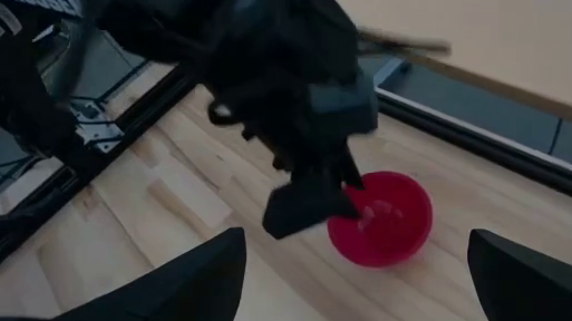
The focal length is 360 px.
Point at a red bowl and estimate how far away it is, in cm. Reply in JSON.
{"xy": [378, 239], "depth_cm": 40.8}
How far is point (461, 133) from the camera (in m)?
0.48
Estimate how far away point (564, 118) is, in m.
0.43
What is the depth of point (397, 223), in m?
0.42
